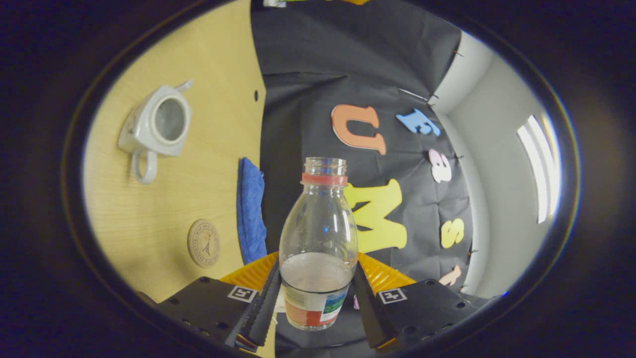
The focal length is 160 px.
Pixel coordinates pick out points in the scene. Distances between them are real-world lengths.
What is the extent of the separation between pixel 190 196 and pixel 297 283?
212 mm

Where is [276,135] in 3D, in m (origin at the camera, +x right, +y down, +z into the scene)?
(-0.163, -0.276, 0.626)

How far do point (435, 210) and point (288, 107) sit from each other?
3.034ft

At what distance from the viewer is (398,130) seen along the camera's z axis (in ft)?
2.41

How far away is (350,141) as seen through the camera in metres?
0.69

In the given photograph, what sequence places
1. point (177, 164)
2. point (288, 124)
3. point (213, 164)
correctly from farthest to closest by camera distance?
point (288, 124) → point (213, 164) → point (177, 164)

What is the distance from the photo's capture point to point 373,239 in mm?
639

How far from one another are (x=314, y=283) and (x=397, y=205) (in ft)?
2.25

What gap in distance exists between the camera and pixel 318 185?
0.341ft

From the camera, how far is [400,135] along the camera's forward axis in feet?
2.40

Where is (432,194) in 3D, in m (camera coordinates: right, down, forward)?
(0.615, -0.001, 0.709)

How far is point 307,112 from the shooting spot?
65.4cm

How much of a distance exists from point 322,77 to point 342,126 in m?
0.38

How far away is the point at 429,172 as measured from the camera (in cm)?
72.9

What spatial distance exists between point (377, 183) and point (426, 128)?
0.57 meters

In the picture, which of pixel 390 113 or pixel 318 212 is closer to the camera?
pixel 318 212

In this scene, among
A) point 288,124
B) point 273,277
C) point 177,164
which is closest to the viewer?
point 273,277

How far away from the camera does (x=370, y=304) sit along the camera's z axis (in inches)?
2.61

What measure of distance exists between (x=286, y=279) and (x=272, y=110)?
2.473ft

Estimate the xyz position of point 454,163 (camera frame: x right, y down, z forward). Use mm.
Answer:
(918, -232, 776)

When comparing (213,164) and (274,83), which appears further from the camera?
(274,83)

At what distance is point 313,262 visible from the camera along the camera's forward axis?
0.10 metres
